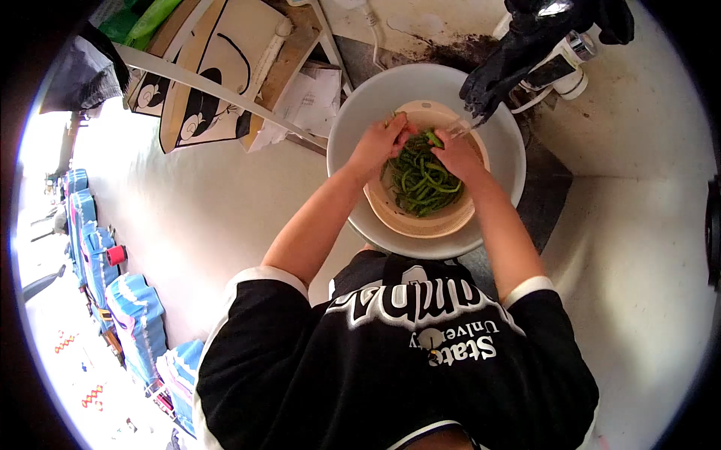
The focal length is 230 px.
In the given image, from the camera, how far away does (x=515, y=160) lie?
0.391 m

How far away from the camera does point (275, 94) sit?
437mm

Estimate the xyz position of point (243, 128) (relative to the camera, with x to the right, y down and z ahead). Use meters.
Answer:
(-0.325, -0.262, 0.476)

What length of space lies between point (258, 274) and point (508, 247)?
35.5 cm

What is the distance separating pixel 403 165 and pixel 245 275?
0.394m

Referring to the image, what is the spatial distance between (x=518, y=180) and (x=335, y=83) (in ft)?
2.070

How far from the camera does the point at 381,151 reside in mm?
319

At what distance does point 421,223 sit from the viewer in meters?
0.449

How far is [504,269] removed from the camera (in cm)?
30.5

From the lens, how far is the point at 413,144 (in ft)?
1.596

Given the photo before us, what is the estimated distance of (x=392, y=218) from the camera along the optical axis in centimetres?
45.9

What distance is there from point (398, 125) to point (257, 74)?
0.396m

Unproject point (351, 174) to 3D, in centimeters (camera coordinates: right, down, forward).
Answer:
(-2.9, -8.0, 31.7)

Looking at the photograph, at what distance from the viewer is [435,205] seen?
511mm

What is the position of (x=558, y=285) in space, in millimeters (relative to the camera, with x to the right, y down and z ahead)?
(471, 136, 429)

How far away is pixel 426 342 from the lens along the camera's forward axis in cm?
20.3
